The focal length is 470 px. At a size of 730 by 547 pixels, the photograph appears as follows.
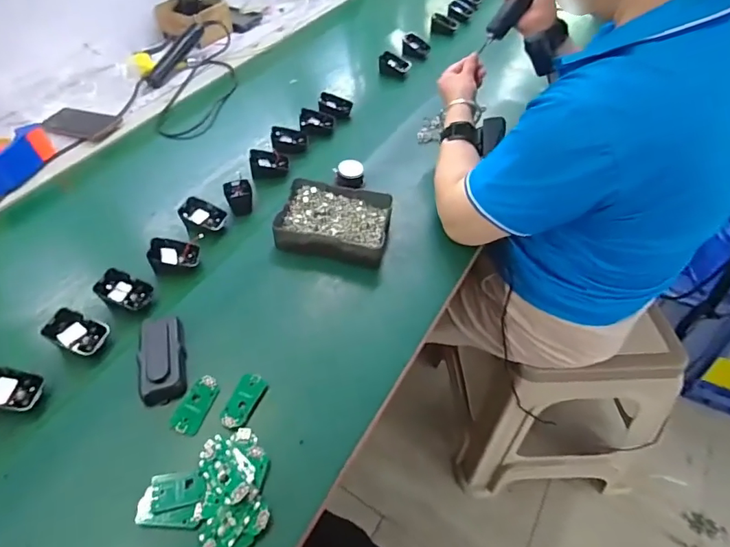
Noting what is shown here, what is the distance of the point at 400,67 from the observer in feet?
3.475

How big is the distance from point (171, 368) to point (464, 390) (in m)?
0.839

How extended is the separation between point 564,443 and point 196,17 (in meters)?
1.439

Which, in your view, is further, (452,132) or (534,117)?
(452,132)

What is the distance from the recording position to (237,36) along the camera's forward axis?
114.7 centimetres

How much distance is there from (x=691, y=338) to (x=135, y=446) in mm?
1174

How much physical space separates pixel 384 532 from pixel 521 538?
317 millimetres

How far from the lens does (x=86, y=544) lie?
20.25 inches

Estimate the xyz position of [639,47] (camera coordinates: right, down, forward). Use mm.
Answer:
(291, -243, 500)

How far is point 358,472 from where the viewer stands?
3.850ft

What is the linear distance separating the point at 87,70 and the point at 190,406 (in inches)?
35.75

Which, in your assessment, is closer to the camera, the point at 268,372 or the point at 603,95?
the point at 603,95

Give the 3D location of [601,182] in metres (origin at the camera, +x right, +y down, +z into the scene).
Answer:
(0.255, -0.101, 0.526)

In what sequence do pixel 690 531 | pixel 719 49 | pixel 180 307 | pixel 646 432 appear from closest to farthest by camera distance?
pixel 719 49, pixel 180 307, pixel 646 432, pixel 690 531

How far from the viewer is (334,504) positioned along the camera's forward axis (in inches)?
43.68

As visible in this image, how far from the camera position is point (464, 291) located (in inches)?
33.94

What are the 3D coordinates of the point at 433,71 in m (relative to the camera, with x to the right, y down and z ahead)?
(0.151, -0.456, 1.026)

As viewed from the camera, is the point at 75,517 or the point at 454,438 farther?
the point at 454,438

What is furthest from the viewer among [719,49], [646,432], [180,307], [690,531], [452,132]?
[690,531]

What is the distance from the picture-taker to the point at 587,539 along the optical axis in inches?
45.02

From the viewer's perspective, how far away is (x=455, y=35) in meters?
1.182

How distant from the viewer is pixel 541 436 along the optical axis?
4.363 feet

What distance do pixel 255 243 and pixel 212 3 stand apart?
83.5 cm
